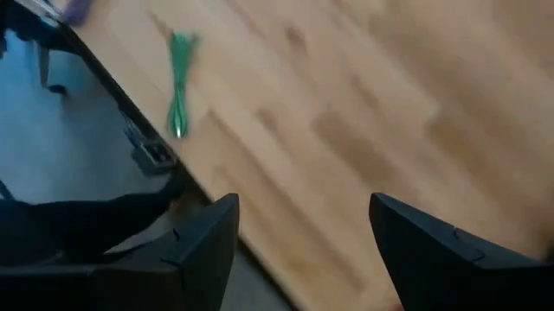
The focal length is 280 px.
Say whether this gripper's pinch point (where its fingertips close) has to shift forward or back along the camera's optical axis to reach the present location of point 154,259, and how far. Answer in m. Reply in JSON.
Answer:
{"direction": "back", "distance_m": 0.050}

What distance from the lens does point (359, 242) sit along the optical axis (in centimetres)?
37.3

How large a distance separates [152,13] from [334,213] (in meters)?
0.413

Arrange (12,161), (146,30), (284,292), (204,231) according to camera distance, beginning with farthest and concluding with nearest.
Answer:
1. (12,161)
2. (146,30)
3. (284,292)
4. (204,231)

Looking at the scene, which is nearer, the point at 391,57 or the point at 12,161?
the point at 391,57

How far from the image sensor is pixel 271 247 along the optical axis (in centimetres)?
40.6

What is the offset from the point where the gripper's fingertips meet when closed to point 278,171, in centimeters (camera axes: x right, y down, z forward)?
(-1.6, 0.4, 28.7)

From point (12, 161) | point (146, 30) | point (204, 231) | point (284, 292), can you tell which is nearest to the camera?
point (204, 231)

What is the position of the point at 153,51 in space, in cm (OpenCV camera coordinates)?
(-20.4, -16.5, 44.0)

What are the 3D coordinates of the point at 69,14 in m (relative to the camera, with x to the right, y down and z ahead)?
(-0.361, -0.240, 0.470)

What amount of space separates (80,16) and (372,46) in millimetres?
482

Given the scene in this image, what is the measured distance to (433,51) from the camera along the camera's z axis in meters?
0.336

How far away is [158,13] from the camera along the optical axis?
43.4 cm

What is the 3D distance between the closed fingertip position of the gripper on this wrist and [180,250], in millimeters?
57

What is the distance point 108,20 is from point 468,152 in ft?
1.873

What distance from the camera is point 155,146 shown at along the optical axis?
1.371 feet

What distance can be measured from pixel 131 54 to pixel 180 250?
48.4 cm

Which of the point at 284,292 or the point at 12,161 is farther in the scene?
the point at 12,161

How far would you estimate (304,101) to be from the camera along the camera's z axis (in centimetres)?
38.1

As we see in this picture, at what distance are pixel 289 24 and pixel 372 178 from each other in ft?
0.771

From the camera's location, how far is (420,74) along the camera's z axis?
34.2 centimetres

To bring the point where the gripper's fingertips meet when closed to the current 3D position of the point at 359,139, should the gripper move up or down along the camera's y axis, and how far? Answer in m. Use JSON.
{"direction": "up", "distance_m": 0.039}

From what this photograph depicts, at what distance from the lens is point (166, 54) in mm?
433

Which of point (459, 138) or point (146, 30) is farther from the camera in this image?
point (146, 30)

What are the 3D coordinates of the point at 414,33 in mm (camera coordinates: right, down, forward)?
(161, -150, 341)

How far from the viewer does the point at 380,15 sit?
350mm

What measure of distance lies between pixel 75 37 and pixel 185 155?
11.59 inches
